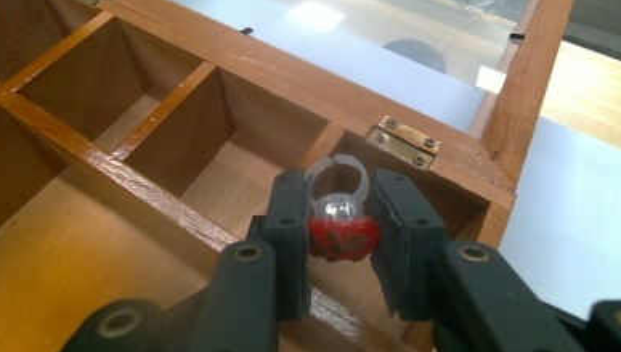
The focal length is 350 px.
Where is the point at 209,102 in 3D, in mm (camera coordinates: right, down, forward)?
(-45, -33, 156)

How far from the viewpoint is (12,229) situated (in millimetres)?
164

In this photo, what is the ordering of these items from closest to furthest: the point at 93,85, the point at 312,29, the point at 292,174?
the point at 292,174 < the point at 93,85 < the point at 312,29

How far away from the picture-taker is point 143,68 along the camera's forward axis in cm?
19.0

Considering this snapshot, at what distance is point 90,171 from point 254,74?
7.4 cm

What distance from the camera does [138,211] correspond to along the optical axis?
0.479ft

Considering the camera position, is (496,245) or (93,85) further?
(93,85)

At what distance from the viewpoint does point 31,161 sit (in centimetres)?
16.1

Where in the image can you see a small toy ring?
[337, 224]

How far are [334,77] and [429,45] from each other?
10.0 centimetres

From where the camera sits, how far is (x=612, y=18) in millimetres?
1236

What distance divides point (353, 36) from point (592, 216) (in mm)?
165

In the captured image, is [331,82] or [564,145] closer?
[331,82]

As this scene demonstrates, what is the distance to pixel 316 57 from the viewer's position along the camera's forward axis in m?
0.219

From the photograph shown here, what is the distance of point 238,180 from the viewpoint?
176 mm

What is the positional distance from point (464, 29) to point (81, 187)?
0.233 meters

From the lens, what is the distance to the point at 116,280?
15.3 centimetres

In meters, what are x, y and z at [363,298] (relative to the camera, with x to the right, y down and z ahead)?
(0.023, 0.052, 0.149)
